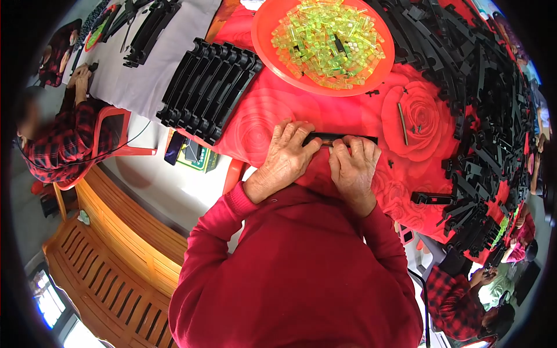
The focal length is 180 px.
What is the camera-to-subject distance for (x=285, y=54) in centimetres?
27.0

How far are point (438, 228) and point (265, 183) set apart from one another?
1.872 feet

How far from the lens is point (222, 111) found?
306 mm

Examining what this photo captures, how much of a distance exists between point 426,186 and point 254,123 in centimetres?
46.2

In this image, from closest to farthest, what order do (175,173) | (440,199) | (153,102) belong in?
(153,102)
(440,199)
(175,173)

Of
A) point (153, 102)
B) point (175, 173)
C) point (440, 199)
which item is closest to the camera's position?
point (153, 102)

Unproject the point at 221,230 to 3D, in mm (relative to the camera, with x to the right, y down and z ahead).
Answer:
(-119, 93, 311)

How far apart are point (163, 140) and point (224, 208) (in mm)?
901

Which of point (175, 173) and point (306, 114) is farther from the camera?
point (175, 173)

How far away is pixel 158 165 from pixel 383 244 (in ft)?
4.002

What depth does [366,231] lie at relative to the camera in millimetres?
314

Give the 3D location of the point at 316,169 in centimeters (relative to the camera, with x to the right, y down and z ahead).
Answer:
(6.4, -2.2, 35.3)

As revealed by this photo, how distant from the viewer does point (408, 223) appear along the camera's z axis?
0.407 meters

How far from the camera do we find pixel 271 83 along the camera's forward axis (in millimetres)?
308

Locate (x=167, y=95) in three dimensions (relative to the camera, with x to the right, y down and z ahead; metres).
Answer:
(-0.251, -0.182, 0.287)

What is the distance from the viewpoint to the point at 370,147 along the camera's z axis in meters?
0.272

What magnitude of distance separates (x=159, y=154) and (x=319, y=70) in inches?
42.09

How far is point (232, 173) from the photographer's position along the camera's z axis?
0.394 meters

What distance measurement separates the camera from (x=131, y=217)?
763 mm

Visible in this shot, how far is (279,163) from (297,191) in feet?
0.423

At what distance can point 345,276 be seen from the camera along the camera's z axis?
0.665 ft

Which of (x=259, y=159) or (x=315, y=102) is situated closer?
(x=315, y=102)
